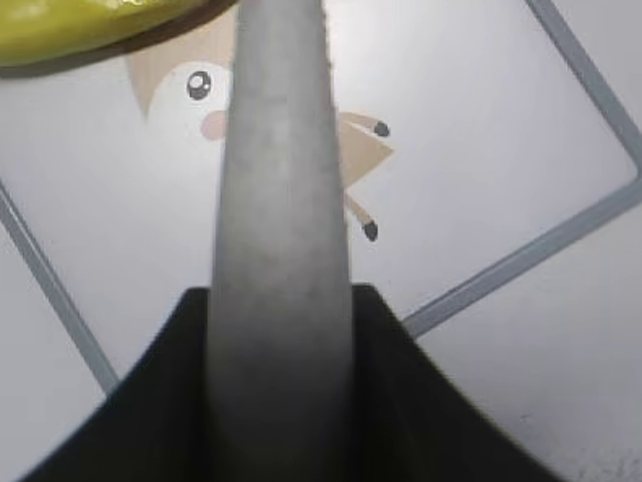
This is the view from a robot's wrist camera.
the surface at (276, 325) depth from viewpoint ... 3.7 inches
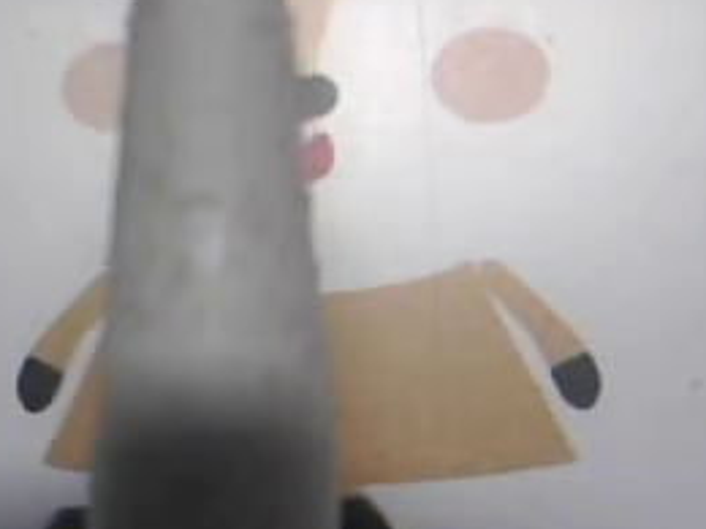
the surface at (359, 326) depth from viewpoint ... 6.2 inches
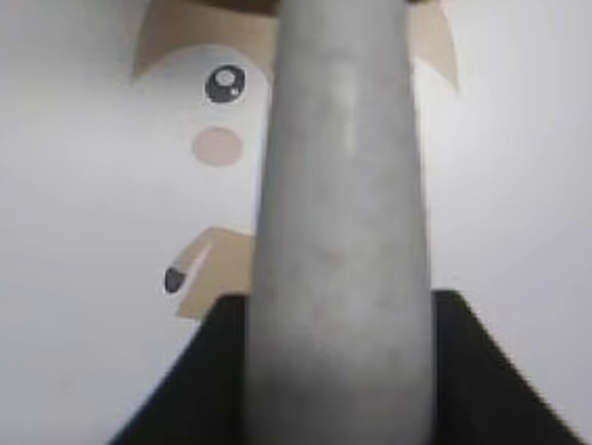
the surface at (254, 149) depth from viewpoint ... 11.0 inches
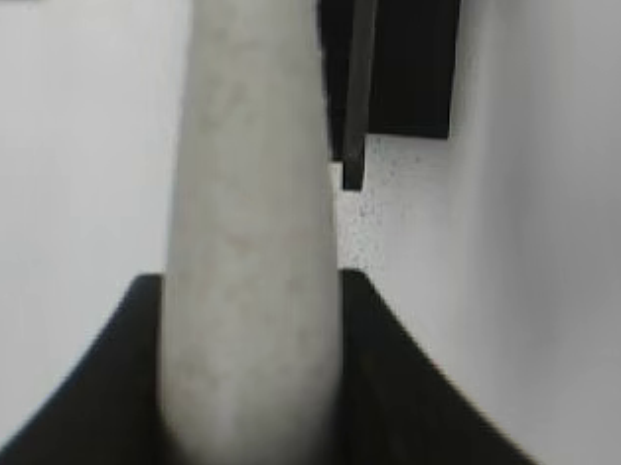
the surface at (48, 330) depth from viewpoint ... 14.2 inches
